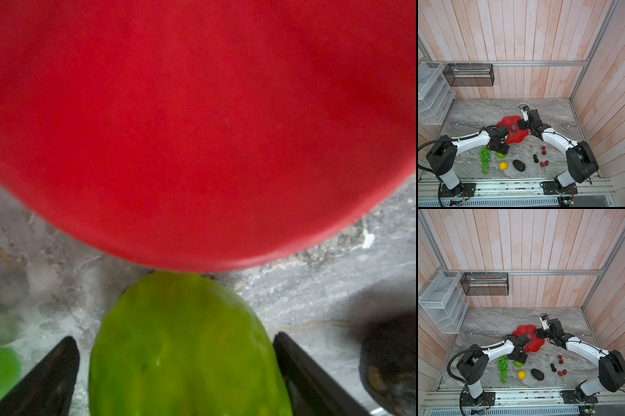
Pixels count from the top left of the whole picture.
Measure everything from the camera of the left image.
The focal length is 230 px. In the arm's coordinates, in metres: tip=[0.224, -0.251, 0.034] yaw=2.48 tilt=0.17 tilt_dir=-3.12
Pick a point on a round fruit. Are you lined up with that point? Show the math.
Round fruit: pixel (183, 360)
Spot straight below the gripper: (165, 304)
Offset right in the picture ≈ 0.000 m
Offset up in the picture ≈ 0.019 m (measured in the arm's xy plane; from this camera angle, the point appears below the landing spot)
Picture right, in the arm's axes = (cos(yaw), sin(yaw)) = (cos(2.48), sin(2.48)) = (-0.789, 0.614)
Picture up, in the arm's axes = (-sin(yaw), cos(yaw)) = (-0.614, -0.789)
Move = offset right × picture right + offset up × picture up = 0.000 × (-0.789, 0.614) + 0.019 × (-0.614, -0.789) = (-0.012, -0.015) m
New position = tip + move = (0.224, -0.251) + (-0.012, -0.015) = (0.212, -0.266) m
Distance to move = √((-0.012)² + (-0.015)²) = 0.019 m
Lined up (within 0.02 m)? 0.019 < 0.02, so yes
